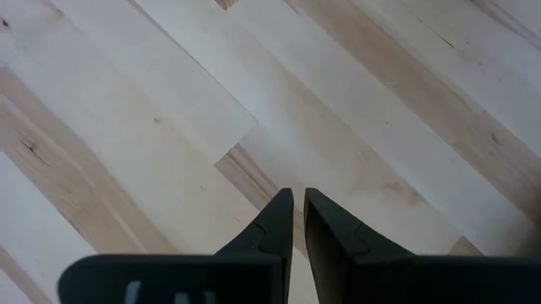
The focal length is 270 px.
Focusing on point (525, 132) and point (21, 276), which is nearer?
point (21, 276)

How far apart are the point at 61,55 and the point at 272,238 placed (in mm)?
216

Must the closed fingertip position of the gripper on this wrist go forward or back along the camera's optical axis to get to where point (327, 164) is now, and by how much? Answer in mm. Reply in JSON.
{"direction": "forward", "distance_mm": 85}

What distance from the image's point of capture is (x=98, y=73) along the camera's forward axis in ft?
0.631

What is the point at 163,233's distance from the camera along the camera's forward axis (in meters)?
0.178

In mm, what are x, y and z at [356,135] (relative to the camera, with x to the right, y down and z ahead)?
(60, -13, 199)

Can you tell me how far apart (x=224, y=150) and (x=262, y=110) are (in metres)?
0.040

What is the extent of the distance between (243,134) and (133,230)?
9.5 cm

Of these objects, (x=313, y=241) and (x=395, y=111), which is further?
(x=395, y=111)

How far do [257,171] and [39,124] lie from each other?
0.150m

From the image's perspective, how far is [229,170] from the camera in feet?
0.617

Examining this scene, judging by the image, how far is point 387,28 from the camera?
8.55 inches

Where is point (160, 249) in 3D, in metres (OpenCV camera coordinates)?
(-0.073, 0.062, 0.176)

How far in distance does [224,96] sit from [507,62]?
22.8 cm

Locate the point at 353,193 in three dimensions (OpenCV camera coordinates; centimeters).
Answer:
(5.6, 2.8, 19.2)

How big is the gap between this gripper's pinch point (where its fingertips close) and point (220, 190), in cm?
9.0

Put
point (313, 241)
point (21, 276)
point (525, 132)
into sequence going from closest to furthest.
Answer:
point (313, 241), point (21, 276), point (525, 132)

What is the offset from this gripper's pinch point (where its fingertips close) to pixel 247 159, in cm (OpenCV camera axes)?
(-2.9, -1.4, 8.1)

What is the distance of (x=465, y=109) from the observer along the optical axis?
0.210m

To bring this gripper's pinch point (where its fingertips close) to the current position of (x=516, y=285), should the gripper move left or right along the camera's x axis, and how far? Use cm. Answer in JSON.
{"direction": "right", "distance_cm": 2.1}

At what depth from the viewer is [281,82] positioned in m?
0.202

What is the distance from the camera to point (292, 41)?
8.20 inches

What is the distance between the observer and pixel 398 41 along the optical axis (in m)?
0.216

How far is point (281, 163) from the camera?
0.629ft

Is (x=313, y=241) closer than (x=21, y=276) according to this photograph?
Yes

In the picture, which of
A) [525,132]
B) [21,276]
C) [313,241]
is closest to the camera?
[313,241]

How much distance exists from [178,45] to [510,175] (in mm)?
265
